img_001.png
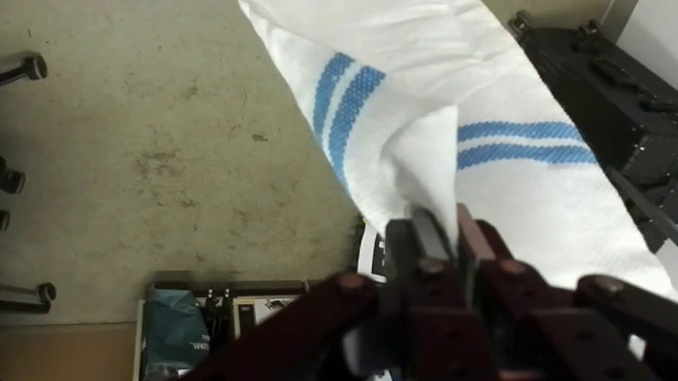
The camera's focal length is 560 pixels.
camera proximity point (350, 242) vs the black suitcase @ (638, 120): The black suitcase @ (638, 120)
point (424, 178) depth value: 0.16 m
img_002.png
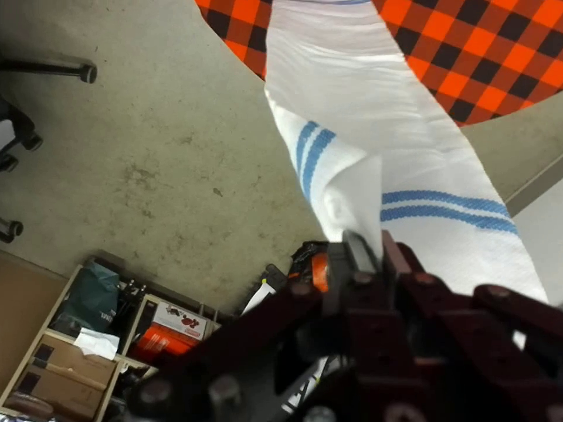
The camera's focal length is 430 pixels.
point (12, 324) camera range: 1.94 m
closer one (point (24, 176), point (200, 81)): Point (200, 81)
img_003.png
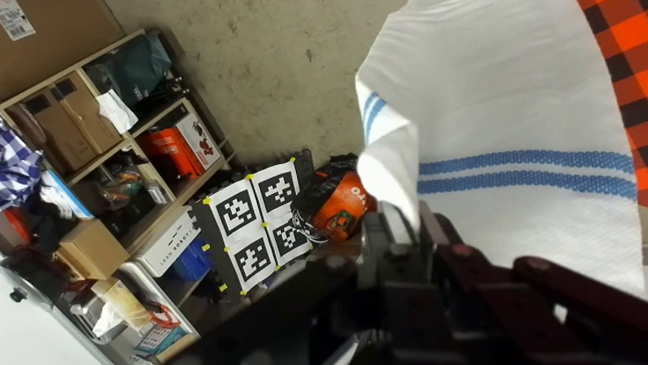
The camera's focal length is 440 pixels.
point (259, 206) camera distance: 2.20 m
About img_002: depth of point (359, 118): 0.23 m
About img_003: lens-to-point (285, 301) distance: 0.11 m
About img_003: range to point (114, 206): 1.86 m
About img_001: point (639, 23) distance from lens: 1.67 m
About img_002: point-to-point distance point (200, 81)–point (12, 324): 1.39 m
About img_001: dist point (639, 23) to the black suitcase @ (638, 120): 0.49 m
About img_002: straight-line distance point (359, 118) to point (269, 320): 0.15 m
